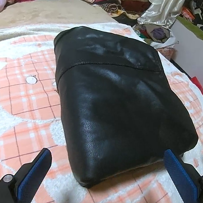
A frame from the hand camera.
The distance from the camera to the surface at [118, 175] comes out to 18.3cm.
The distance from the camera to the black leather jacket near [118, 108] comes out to 15.8cm.
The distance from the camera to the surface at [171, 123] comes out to 16.8cm.
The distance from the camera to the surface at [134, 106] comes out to 16.6cm.
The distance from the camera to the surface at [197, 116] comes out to 33.0cm.
